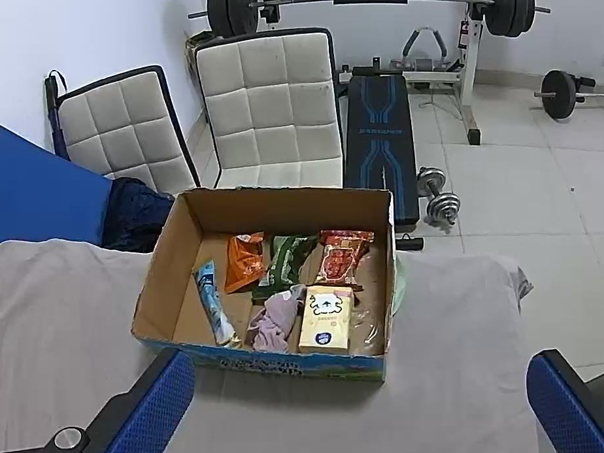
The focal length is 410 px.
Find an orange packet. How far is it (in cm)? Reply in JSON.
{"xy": [242, 261], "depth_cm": 59.6}
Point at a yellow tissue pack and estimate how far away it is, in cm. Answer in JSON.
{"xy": [326, 318], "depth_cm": 52.1}
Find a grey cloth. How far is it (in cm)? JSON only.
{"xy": [330, 447], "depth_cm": 46.5}
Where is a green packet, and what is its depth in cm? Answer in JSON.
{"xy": [285, 263], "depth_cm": 57.8}
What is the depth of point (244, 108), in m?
1.10
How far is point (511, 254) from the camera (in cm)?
147.9
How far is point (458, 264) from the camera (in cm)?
62.6
